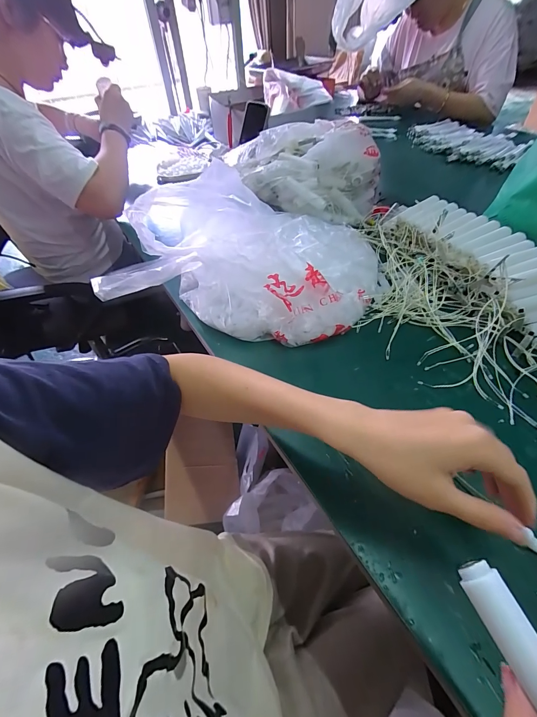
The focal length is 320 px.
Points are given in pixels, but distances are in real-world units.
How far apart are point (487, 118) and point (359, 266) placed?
924 millimetres

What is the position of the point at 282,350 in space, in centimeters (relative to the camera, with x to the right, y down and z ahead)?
(2.0, -1.2, 43.8)

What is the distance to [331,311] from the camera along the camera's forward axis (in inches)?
16.49

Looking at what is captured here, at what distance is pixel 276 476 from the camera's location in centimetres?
83.5

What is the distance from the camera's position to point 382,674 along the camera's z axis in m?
0.392

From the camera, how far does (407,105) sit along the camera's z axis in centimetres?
100.2

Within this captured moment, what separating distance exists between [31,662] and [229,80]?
5.376ft

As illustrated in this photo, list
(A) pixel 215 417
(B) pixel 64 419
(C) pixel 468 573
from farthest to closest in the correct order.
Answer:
(A) pixel 215 417, (B) pixel 64 419, (C) pixel 468 573

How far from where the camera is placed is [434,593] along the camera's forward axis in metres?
0.252

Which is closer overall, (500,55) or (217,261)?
(217,261)

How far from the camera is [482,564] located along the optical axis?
0.541 ft

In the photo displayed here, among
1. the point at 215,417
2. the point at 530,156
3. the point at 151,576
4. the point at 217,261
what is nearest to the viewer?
the point at 151,576

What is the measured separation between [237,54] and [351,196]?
958 millimetres

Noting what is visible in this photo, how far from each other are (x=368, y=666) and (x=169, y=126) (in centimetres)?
148.7

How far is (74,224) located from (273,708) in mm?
987

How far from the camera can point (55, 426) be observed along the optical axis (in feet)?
0.677

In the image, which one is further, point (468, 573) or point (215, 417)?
point (215, 417)

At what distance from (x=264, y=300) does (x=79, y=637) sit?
0.361 meters

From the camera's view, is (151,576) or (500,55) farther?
(500,55)

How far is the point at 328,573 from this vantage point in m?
0.503

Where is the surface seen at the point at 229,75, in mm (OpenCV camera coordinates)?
(-149, -1091, 1219)

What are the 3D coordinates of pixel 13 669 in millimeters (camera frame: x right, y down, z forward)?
(-100, 121, 123)

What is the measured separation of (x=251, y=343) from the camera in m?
0.445
